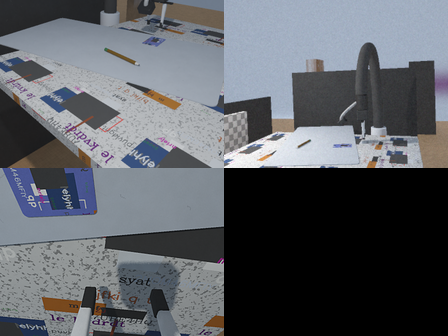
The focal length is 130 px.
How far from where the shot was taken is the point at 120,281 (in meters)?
0.142

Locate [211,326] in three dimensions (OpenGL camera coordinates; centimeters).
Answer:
(14.2, -10.6, -19.2)

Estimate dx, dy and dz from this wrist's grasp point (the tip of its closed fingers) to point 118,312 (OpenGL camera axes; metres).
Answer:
(0.000, -0.047, -0.066)

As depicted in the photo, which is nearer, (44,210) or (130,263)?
(44,210)

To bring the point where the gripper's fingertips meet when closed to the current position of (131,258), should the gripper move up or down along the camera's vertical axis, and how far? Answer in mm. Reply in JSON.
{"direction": "up", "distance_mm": 27}

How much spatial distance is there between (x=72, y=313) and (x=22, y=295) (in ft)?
0.212

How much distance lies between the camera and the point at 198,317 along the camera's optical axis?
17.9 cm

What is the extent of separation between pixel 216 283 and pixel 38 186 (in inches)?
7.10

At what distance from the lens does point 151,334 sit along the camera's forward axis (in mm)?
211

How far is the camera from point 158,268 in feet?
0.425

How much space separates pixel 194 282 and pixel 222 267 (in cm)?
2.9

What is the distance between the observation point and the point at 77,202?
0.092 m

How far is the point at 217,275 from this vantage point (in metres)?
0.133

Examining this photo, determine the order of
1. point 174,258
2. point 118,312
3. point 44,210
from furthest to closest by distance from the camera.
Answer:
point 118,312 → point 174,258 → point 44,210

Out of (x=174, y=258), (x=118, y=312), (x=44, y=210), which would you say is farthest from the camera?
(x=118, y=312)

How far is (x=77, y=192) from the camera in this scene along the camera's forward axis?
0.289ft

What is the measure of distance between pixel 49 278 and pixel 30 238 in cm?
5.0

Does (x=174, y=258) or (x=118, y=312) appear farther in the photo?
(x=118, y=312)

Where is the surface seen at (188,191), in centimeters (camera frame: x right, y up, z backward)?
(4.9, 3.9, -8.7)

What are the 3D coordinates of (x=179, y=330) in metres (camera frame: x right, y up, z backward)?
(0.102, -0.119, -0.203)

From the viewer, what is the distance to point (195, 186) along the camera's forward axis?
8.5cm

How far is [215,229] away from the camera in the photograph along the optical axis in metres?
0.105

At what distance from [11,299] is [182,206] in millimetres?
208

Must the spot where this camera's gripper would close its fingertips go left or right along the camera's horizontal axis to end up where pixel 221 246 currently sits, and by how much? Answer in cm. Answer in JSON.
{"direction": "right", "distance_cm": 8.3}

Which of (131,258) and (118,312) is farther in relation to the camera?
(118,312)

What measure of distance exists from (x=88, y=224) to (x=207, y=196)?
0.083 m

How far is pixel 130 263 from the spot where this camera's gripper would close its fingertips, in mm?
28
